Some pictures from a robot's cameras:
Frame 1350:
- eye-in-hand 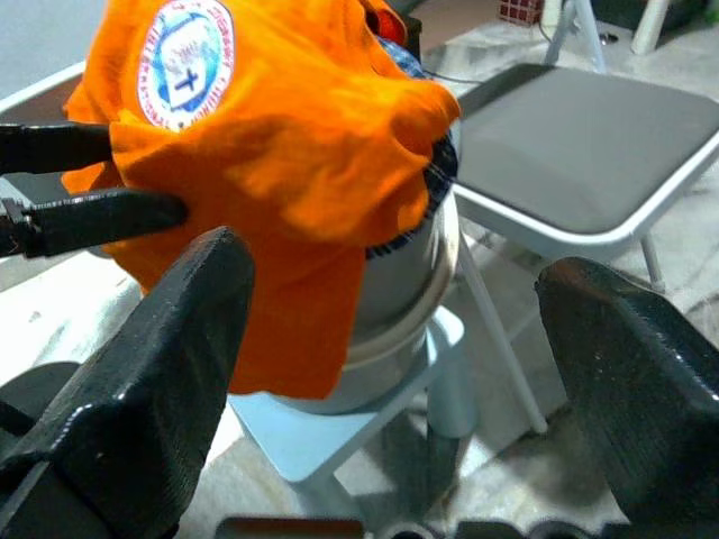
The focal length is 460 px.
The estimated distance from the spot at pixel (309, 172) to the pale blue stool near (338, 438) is 0.396 metres.
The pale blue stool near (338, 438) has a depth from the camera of 0.545 metres.
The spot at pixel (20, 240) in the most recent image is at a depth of 0.212 metres.
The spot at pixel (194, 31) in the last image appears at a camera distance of 0.264 metres.
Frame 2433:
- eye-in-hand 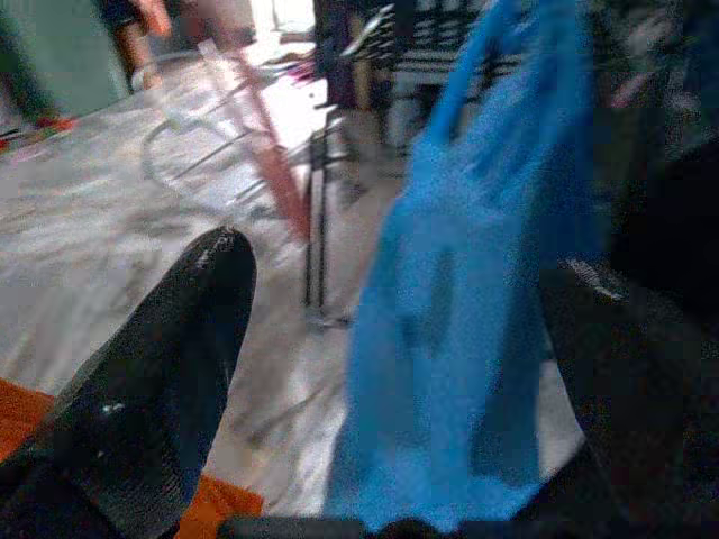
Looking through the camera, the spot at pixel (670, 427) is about 0.064 metres away.
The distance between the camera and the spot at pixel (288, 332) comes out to 1.039 metres.
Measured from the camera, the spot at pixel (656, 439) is 0.066 metres away.
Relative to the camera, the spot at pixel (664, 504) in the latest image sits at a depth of 0.066 metres.
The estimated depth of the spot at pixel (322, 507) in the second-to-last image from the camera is 0.584 metres.
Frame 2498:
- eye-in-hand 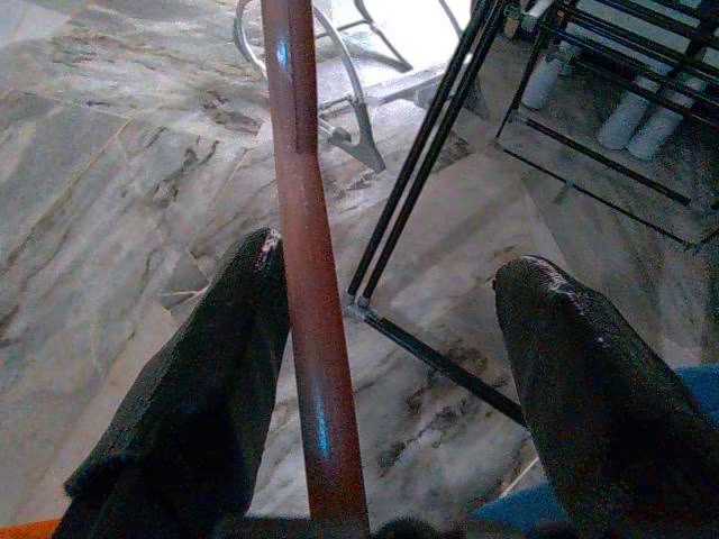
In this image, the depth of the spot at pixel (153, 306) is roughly 0.861 metres.
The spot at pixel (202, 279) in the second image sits 0.077 metres from the camera.
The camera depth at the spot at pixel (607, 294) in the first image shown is 0.077 metres.
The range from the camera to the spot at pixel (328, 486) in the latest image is 0.069 metres.
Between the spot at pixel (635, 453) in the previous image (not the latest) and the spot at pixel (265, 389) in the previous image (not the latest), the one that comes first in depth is the spot at pixel (635, 453) in the previous image (not the latest).
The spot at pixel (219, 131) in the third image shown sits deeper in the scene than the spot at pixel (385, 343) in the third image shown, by 0.250 metres.
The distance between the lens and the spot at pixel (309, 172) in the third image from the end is 0.244 metres.
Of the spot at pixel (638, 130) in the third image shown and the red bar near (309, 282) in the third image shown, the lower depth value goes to the red bar near (309, 282) in the third image shown.
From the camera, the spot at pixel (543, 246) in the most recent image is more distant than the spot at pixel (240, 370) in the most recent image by 0.970 metres.
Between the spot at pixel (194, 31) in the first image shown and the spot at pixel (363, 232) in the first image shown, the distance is 0.155 metres.
